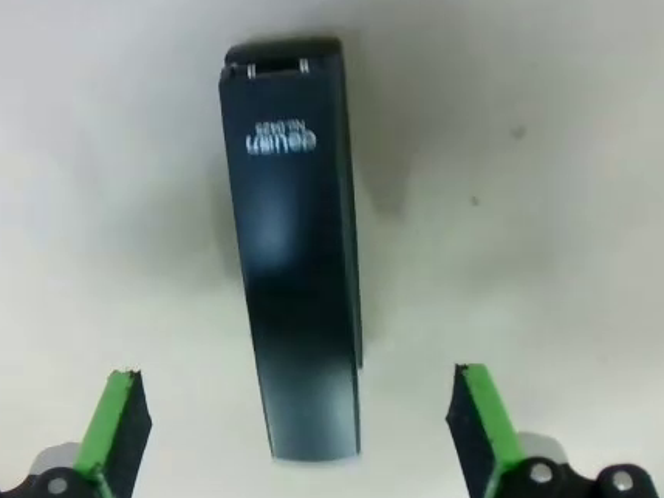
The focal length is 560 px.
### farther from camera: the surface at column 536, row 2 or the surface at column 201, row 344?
The surface at column 201, row 344

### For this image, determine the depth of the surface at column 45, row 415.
0.236 m

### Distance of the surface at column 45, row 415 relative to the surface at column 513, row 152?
0.232 m

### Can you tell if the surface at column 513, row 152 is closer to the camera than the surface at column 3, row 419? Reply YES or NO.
YES

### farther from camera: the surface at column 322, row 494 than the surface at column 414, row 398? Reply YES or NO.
YES

